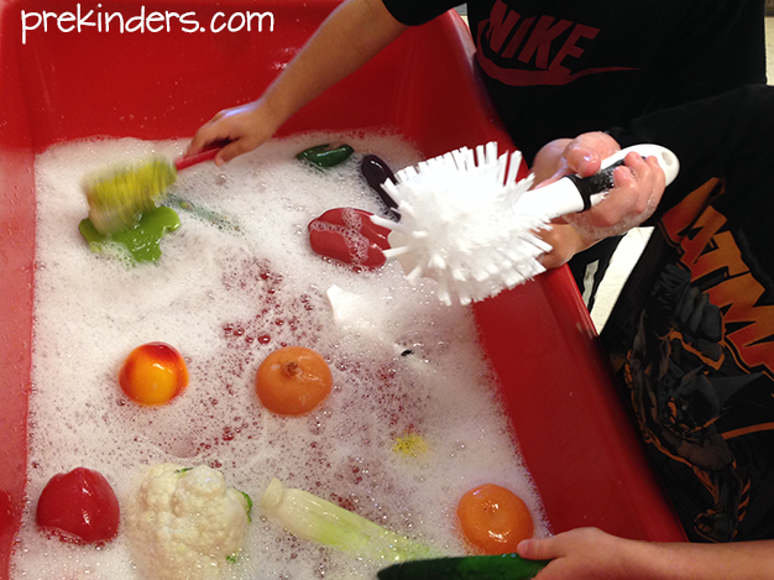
> Estimate the distance between the camera and the white scrub brush at (486, 217). Use centimetres. Just the number.
84.7
> If you measured from the camera, would the red pepper at (349, 238) or the white cauliflower be closer?
white cauliflower
> Can you measure the red tomato at (79, 507) to the white scrub brush at (486, 217)? Use centimetres. Just the number.
47.8
> What's the camera depth reading for the red tomato? Use centimetres. Just the number.
102.7
> State how much farther from the camera the point at (200, 317) is than the plastic toy vegetable at (459, 574). Use centimetres. Just the number.
26.8
